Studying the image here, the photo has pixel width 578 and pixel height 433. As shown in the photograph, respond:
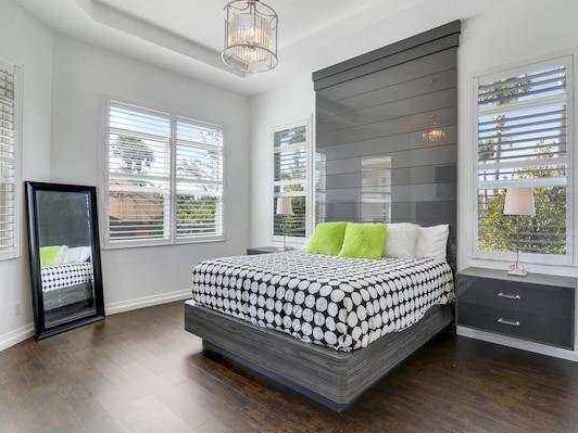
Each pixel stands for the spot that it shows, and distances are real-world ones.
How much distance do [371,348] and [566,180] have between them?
2.17m

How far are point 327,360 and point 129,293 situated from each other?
122 inches

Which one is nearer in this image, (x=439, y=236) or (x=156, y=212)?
(x=439, y=236)

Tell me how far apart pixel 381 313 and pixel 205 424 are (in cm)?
120

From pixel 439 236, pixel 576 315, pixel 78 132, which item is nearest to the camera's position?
pixel 576 315

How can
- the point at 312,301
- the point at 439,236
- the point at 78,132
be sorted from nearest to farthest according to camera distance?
the point at 312,301, the point at 439,236, the point at 78,132

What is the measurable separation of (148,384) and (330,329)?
4.48 feet

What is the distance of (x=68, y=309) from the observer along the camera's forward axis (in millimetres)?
3552

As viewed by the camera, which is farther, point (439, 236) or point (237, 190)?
point (237, 190)

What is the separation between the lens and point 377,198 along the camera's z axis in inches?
152

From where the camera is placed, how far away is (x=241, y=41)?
2.45 m

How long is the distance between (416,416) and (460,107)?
110 inches

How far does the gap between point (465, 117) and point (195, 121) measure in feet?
11.4

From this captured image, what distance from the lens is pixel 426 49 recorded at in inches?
134

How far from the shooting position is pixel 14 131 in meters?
3.15

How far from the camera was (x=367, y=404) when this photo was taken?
2022 mm

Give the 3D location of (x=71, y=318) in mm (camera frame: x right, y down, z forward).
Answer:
(-2201, 1039, 3530)

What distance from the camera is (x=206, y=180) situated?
16.1 feet

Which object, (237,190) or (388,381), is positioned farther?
(237,190)

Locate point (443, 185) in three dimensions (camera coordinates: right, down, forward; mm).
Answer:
(1588, -323, 3291)

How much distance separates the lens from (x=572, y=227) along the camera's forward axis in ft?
8.36

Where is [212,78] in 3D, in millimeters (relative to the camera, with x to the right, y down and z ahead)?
(-1055, -1930, 4730)

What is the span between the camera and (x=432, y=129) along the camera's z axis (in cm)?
338
